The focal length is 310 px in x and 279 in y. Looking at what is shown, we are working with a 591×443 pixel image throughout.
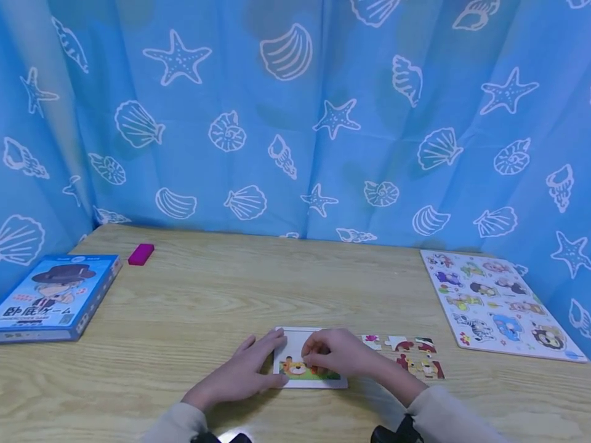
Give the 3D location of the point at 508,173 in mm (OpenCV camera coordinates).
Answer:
(472, -119, 660)

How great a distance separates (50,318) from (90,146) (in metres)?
0.386

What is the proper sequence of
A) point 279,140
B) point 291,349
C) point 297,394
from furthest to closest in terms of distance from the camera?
point 279,140
point 291,349
point 297,394

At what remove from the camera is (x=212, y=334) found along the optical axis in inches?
19.87

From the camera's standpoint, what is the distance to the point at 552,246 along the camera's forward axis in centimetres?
65.0

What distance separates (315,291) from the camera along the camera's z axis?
0.610 meters

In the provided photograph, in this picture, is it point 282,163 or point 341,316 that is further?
point 282,163

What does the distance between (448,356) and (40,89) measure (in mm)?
897

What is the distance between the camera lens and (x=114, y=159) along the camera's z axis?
0.654 meters

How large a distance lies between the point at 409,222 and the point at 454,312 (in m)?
0.245

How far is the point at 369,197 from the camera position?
687mm

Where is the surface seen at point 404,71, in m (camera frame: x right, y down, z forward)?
(0.196, -0.296, 0.540)

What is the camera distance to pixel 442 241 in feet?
2.543

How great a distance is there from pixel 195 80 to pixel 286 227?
38.8 centimetres

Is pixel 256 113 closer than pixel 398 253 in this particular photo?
Yes

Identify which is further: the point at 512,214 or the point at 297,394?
the point at 512,214

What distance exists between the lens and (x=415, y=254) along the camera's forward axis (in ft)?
2.447

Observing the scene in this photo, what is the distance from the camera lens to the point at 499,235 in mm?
752

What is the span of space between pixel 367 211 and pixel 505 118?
345 millimetres

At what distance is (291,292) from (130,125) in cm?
47.0

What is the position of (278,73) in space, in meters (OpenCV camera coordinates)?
(-0.030, -0.292, 0.547)

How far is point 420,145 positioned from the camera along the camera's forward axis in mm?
622

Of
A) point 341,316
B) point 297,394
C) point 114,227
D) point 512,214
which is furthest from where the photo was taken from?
point 114,227
